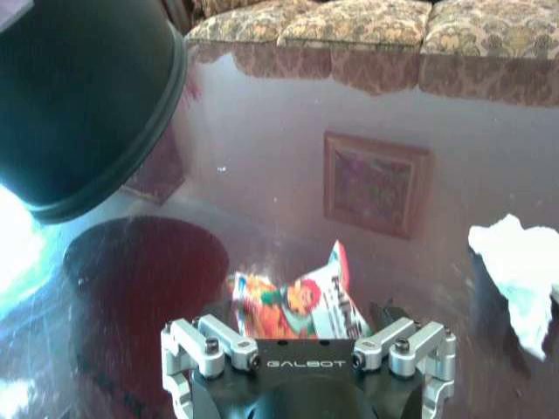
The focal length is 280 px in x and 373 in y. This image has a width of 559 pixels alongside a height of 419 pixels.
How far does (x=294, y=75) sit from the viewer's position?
26.90 inches

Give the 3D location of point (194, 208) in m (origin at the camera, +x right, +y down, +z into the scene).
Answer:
(-0.115, -0.006, 0.372)

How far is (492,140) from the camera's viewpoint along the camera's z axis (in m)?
0.421

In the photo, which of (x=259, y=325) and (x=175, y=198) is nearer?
(x=259, y=325)

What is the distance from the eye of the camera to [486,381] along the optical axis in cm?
20.5

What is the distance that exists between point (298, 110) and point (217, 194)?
24.0 cm

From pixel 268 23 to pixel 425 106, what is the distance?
0.968m

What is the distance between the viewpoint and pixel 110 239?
0.345m

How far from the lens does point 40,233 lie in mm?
362

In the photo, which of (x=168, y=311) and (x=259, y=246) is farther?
(x=259, y=246)

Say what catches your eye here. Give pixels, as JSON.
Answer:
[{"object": "crumpled white tissue", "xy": [520, 261]}]

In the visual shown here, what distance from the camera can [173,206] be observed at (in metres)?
0.378

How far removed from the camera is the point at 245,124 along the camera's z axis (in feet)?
1.737

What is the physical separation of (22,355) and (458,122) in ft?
1.973

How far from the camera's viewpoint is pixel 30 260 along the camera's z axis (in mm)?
333

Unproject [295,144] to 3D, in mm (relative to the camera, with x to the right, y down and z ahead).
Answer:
(22, -85, 462)

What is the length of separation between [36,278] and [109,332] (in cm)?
13.0

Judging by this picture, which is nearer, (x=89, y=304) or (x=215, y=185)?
(x=89, y=304)
